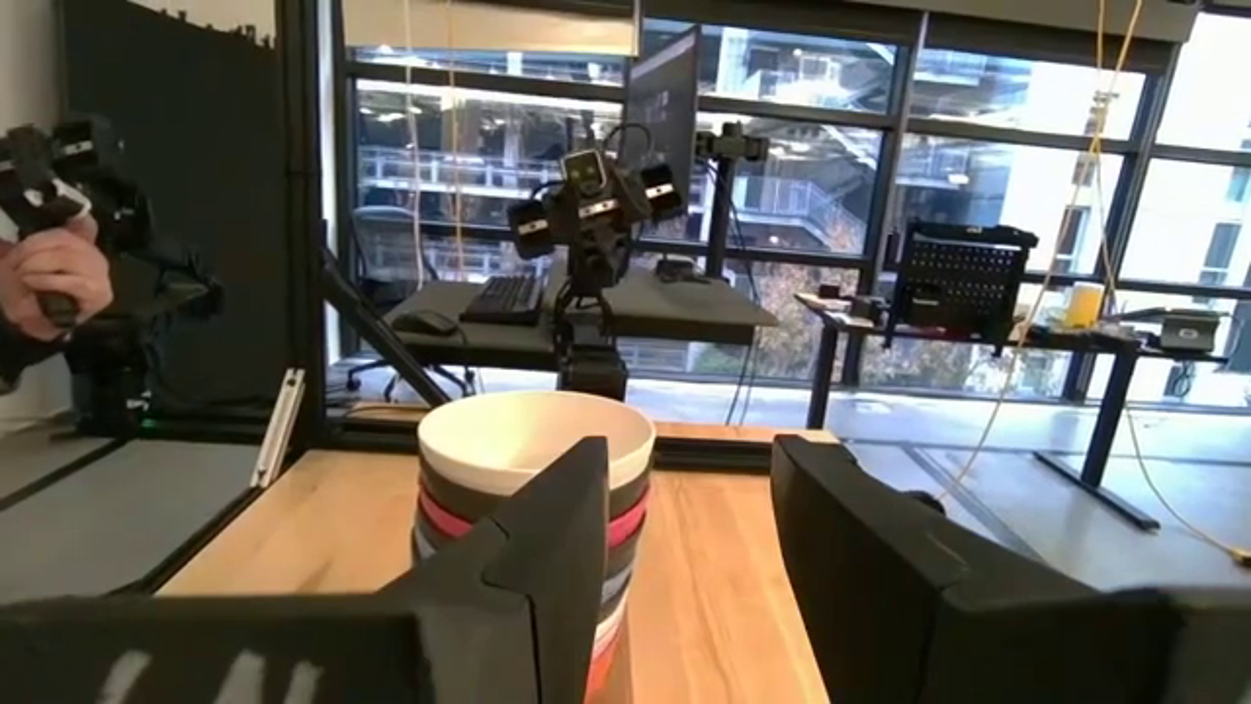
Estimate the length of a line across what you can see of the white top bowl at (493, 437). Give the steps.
Physical size ~ 14.3 cm
Opposite edges: (423, 450), (655, 433)
Size in pixels = sqrt((655 - 423)**2 + (450 - 433)**2) = 233 px
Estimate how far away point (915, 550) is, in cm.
6.6
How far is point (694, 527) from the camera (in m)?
0.733
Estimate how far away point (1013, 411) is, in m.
4.297
